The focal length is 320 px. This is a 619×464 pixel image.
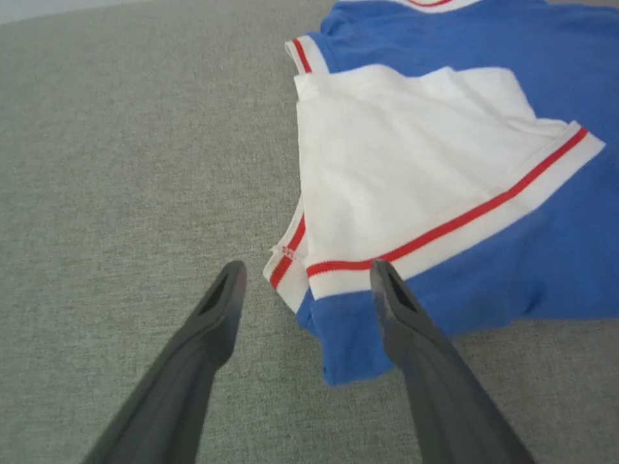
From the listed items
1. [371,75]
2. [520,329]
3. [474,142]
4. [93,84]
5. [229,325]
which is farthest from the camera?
[93,84]

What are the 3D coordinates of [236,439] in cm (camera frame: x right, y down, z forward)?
(-2.9, 8.2, 12.8)

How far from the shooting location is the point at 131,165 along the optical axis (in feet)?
0.598

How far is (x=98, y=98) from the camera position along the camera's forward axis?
217mm

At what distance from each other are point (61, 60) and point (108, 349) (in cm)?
24.6

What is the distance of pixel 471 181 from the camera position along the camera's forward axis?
155 millimetres

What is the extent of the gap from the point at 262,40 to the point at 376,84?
10.8 cm

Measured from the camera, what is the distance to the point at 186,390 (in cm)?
6.6

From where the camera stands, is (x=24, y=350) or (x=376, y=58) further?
(x=376, y=58)

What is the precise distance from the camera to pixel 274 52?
0.228 meters

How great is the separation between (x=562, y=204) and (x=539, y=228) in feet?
0.061

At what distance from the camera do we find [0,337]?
0.147 m

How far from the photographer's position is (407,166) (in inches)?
6.33

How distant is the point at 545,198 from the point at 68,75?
0.328 metres

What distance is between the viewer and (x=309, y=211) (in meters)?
0.152

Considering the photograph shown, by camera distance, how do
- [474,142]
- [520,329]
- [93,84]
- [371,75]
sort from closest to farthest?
[520,329] < [474,142] < [371,75] < [93,84]

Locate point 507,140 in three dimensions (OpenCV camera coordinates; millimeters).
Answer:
(105, -49, 163)

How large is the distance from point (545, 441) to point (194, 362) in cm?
14.3

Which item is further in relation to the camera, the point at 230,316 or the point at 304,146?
the point at 304,146

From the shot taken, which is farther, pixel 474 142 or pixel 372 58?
pixel 372 58

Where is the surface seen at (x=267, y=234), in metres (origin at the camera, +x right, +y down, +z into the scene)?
(-0.020, 0.001, 0.156)

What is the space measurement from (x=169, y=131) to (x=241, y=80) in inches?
2.36

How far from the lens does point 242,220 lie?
0.526 ft
